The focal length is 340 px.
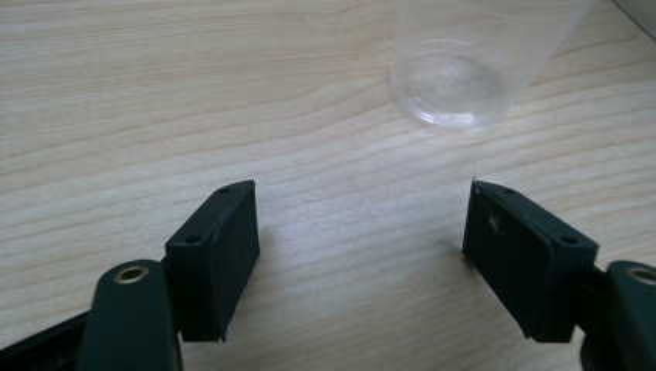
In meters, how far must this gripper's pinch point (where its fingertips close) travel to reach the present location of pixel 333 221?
0.009

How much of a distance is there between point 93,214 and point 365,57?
0.122 m

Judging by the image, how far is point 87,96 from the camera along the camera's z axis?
0.136 meters

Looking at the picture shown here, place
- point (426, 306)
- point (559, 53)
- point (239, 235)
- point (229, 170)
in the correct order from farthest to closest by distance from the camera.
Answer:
point (559, 53) → point (229, 170) → point (426, 306) → point (239, 235)

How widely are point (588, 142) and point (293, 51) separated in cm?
12.6

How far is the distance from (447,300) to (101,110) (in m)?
0.145

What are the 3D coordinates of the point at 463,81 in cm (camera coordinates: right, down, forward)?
(4.4, -3.4, 11.0)

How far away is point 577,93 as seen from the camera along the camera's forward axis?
0.141 meters

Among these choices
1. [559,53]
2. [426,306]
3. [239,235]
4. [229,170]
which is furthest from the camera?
[559,53]

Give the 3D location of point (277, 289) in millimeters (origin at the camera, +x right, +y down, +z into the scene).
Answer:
(-15, 31, 100)

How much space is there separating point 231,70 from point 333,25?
5.4cm

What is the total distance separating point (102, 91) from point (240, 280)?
0.112 m

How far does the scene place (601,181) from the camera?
0.120 metres

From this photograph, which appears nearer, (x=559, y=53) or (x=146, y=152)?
(x=146, y=152)

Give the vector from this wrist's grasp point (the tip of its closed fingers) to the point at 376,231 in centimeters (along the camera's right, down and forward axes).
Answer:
(0.6, 0.7, -0.4)

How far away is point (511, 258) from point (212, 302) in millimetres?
63

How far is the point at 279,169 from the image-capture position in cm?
12.1

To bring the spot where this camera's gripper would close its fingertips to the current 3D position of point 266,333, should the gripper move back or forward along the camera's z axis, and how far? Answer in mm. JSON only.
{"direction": "back", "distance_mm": 19}

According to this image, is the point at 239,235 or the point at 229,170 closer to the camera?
the point at 239,235

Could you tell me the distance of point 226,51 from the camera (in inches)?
5.92

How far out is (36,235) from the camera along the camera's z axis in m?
0.108

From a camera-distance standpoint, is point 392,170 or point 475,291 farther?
point 392,170

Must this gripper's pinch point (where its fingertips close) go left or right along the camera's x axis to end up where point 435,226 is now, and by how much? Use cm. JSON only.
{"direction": "right", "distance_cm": 2.6}

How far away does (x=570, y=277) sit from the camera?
62 millimetres

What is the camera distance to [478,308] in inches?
3.88

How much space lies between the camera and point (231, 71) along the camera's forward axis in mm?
144

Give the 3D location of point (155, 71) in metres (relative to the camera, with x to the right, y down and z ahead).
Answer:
(-0.074, -0.049, 0.144)
